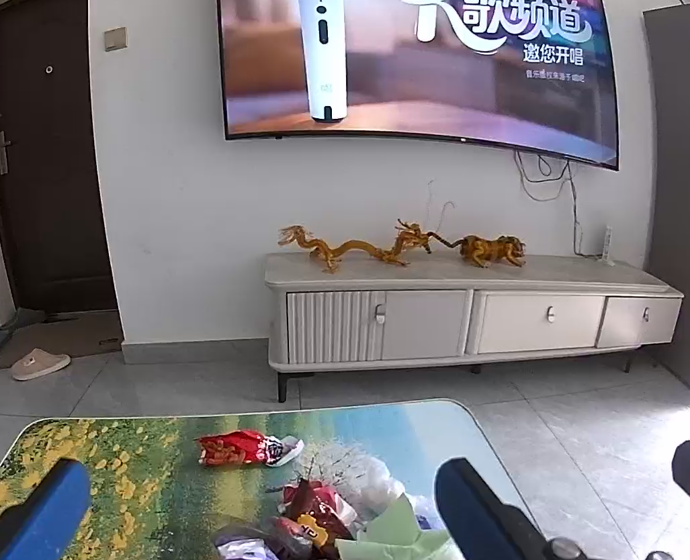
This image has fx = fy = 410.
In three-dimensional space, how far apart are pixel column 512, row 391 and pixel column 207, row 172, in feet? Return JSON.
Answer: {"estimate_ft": 4.3}
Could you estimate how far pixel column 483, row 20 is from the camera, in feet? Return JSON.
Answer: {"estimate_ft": 4.0}
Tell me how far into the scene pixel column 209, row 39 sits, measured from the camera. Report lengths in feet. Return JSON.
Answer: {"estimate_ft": 3.8}
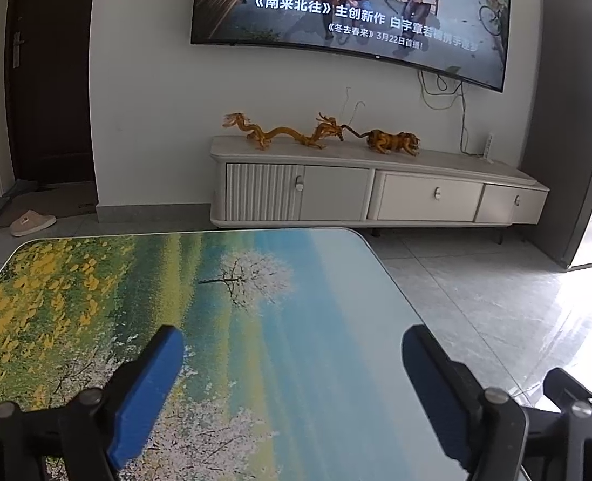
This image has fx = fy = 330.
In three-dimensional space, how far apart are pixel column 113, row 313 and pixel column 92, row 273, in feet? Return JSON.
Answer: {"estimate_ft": 0.3}
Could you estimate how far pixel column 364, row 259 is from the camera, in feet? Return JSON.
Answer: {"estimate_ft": 1.6}
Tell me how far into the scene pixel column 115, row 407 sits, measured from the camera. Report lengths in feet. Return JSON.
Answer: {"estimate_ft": 0.2}
